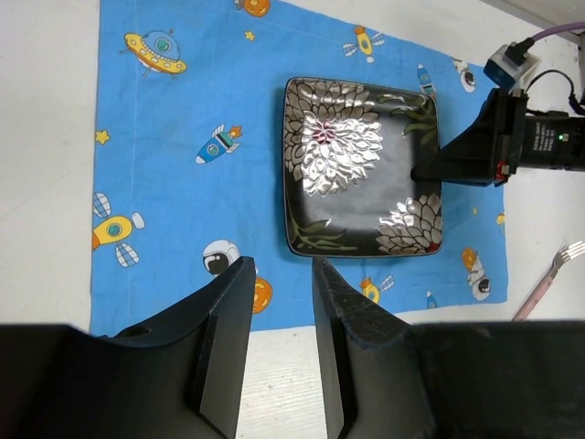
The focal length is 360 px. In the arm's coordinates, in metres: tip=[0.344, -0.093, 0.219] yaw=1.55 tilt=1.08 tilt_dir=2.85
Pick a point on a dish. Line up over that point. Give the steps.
Dish: at (356, 137)
Spot straight below the gripper: (190, 267)
Offset right in the picture: about 0.175 m
Offset up in the picture: about 0.145 m
Picture right, in the arm's axes = (cos(yaw), sin(yaw)) = (cos(1.55), sin(1.55)) = (0.021, 1.000)
Picture up, in the arm's axes = (-sin(yaw), cos(yaw)) = (-1.000, 0.021)
Move = offset right * picture right + offset up * picture up = 0.175 * (0.021, 1.000) + 0.145 * (-1.000, 0.021) = (-0.141, 0.178) m
New position = tip + move = (0.344, -0.093) + (-0.141, 0.178) = (0.203, 0.085) m
Length of the move = sqrt((-0.141)^2 + 0.178^2) = 0.227 m
Lined up before moving (within 0.02 m)? 0.227 >= 0.02, so no
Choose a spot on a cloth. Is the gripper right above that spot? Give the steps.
Cloth: at (177, 212)
Spot straight below the gripper: (190, 267)
Offset right in the picture: about -0.013 m
Offset up in the picture: about 0.050 m
Picture right, in the arm's axes = (cos(yaw), sin(yaw)) = (cos(1.55), sin(1.55)) = (0.021, 1.000)
Picture up, in the arm's axes = (-sin(yaw), cos(yaw)) = (-1.000, 0.021)
Move = offset right * picture right + offset up * picture up = -0.013 * (0.021, 1.000) + 0.050 * (-1.000, 0.021) = (-0.050, -0.012) m
New position = tip + move = (0.344, -0.093) + (-0.050, -0.012) = (0.294, -0.105) m
Length of the move = sqrt((-0.050)^2 + (-0.012)^2) = 0.051 m
Lined up (within 0.02 m)? 0.051 >= 0.02, so no
